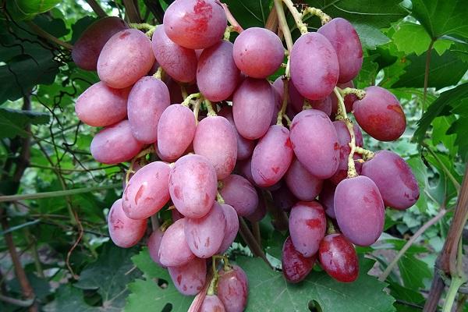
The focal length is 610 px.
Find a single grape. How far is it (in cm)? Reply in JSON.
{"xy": [359, 210], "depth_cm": 25.1}
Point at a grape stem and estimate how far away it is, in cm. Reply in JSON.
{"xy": [351, 130], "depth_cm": 26.6}
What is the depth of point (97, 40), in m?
0.292
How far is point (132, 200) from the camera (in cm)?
25.8
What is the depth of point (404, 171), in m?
0.265
